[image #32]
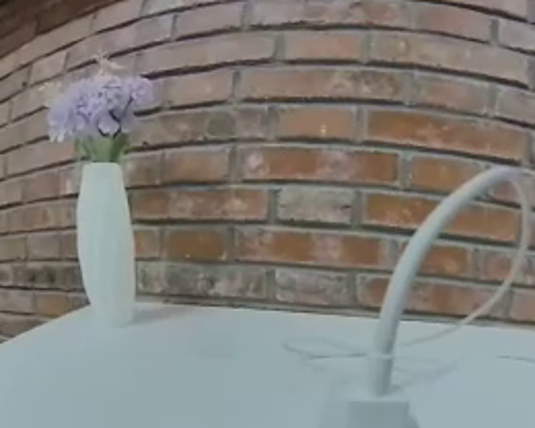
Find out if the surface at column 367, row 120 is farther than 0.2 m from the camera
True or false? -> True.
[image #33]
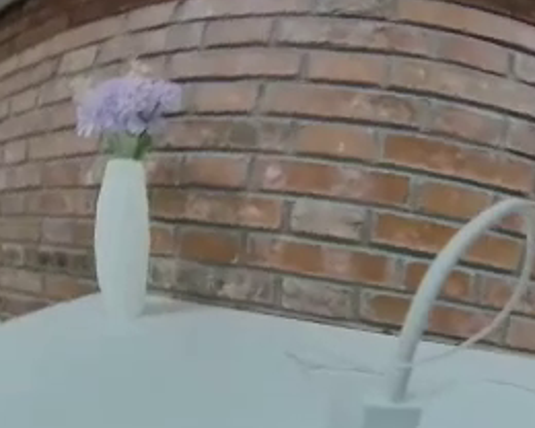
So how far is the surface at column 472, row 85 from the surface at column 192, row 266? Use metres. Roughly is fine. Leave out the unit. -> 0.53
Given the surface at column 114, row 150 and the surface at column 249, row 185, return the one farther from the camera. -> surface at column 249, row 185
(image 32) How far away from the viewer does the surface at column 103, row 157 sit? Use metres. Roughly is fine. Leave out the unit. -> 0.42
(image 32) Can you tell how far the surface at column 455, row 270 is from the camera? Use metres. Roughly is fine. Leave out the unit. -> 0.39
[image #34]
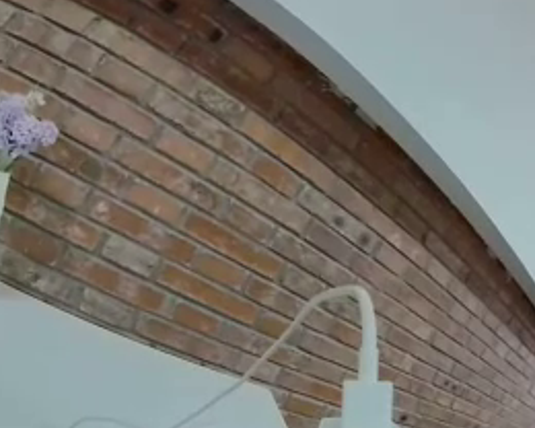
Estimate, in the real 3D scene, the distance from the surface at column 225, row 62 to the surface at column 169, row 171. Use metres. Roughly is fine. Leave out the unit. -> 0.25
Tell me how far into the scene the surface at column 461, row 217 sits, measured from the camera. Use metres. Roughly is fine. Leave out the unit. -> 0.85
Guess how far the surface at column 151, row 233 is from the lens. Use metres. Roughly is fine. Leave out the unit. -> 0.67
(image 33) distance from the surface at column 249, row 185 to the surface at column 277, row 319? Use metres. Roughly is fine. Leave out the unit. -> 0.21
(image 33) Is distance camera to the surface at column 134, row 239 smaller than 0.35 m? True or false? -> False.
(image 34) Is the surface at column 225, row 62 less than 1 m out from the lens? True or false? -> True.
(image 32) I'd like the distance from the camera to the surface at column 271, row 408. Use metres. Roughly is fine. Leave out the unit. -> 0.21
